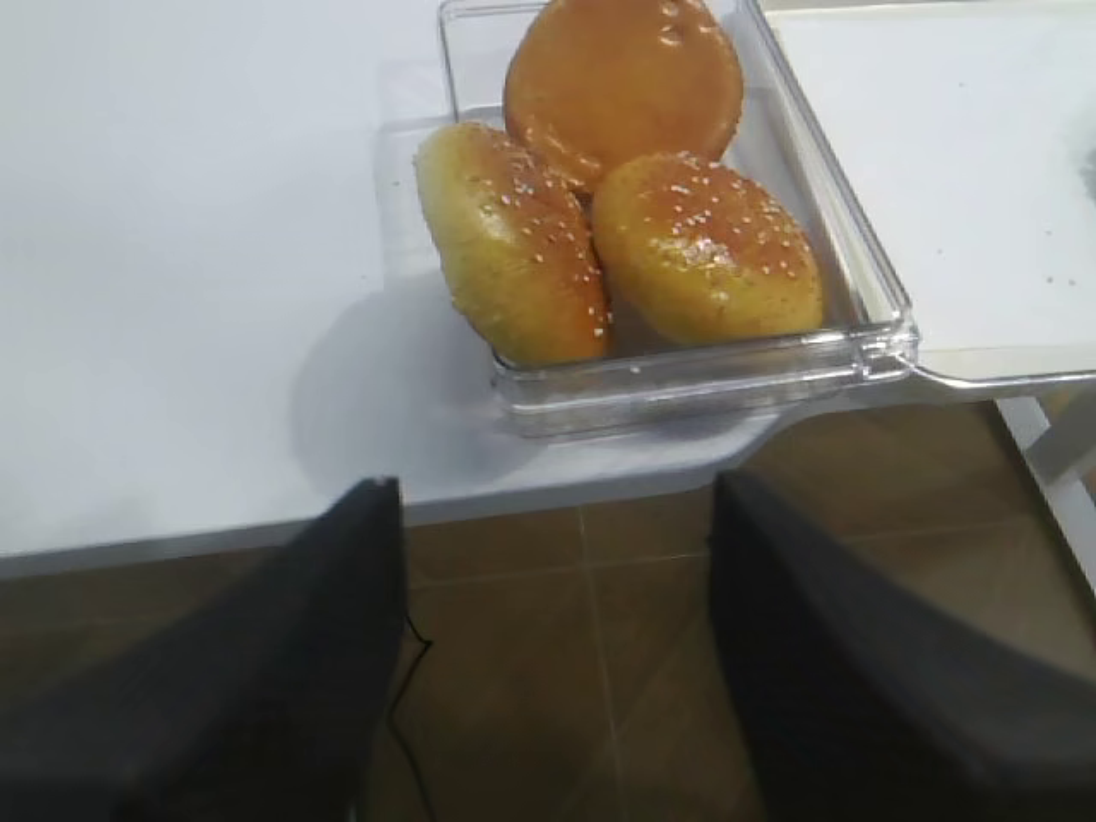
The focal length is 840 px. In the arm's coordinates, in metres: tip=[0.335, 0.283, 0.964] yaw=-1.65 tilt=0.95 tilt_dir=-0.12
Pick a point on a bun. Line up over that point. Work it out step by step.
Bun: pixel (613, 81)
Spot straight below the gripper: (525, 740)
Offset right in the image ≈ 0.032 m
Offset up in the image ≈ 0.232 m
Image right, in the arm's axes = (cos(yaw), sin(yaw)) = (cos(-1.65), sin(-1.65)) = (-0.079, -0.997)
Image up, in the arm's axes = (-sin(yaw), cos(yaw)) = (0.997, -0.079)
Move = offset right × image right + offset up × image up = 0.032 × (-0.079, -0.997) + 0.232 × (0.997, -0.079) = (0.229, -0.050) m
Goal = tip + move = (0.335, 0.283) + (0.229, -0.050) = (0.564, 0.233) m
Length of the move = √(0.229² + (-0.050)²) = 0.234 m
Lined up before moving (within 0.02 m)? 0.234 ≥ 0.02, so no
